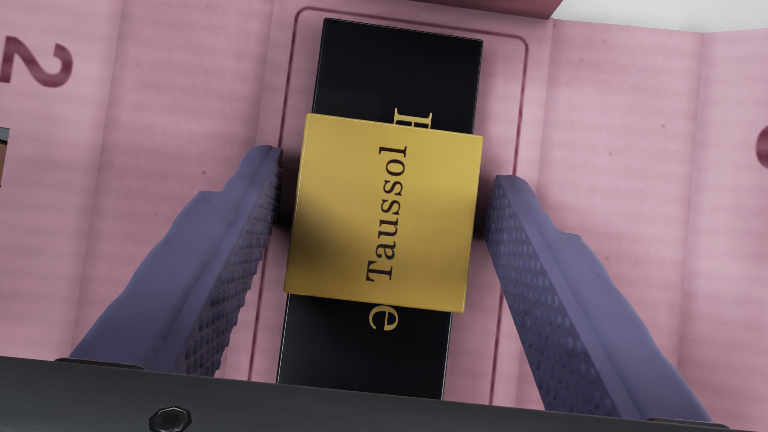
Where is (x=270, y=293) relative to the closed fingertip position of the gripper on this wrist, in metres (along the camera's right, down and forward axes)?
(-0.040, 0.035, 0.000)

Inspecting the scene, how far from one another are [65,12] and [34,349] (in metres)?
0.117

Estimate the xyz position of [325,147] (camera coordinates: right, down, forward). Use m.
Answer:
(-0.018, -0.021, 0.185)

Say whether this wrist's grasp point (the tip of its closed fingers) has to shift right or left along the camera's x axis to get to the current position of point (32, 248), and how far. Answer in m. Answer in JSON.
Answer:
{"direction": "left", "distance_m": 0.121}

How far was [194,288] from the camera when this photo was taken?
0.116m

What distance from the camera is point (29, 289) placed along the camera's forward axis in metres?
0.203

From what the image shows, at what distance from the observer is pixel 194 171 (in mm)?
209

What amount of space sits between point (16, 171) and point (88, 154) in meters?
0.024

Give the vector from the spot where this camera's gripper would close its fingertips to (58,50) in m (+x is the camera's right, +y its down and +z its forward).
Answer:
(-0.114, -0.050, 0.001)

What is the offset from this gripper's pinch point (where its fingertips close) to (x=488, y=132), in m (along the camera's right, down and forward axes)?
(0.037, -0.022, 0.009)

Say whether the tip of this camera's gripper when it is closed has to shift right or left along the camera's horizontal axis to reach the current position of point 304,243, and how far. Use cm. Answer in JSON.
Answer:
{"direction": "left", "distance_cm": 2.5}

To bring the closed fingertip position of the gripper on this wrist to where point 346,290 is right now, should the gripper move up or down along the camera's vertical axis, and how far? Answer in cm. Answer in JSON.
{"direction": "down", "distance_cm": 3.1}

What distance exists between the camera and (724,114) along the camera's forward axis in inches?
8.34

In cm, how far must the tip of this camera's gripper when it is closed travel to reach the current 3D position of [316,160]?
3.3

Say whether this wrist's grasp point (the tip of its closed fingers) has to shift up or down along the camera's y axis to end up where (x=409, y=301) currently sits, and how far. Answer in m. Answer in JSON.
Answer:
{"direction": "down", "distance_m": 0.034}

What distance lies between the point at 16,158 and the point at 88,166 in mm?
24

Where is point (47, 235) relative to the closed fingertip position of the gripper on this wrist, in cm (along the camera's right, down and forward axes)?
(-11.6, 1.5, -0.3)

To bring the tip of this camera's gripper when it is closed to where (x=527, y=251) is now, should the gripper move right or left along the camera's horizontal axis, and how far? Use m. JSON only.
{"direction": "right", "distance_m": 0.037}

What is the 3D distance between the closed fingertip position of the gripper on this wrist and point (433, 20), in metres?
0.066

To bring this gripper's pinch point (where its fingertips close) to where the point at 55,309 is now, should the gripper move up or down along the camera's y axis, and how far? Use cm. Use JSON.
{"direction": "down", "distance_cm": 4.0}
